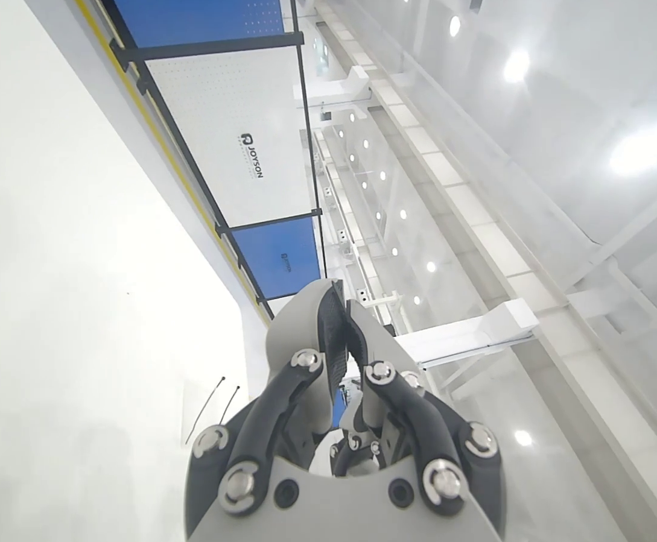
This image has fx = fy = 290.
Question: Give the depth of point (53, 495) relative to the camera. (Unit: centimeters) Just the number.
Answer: 17.8

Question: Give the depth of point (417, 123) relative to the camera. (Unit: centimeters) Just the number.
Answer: 530.3

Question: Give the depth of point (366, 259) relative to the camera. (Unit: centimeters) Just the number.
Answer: 709.5

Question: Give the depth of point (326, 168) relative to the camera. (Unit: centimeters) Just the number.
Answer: 780.8

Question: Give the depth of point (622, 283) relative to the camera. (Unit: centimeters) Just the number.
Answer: 249.3

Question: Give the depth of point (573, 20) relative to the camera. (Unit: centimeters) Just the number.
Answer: 274.3

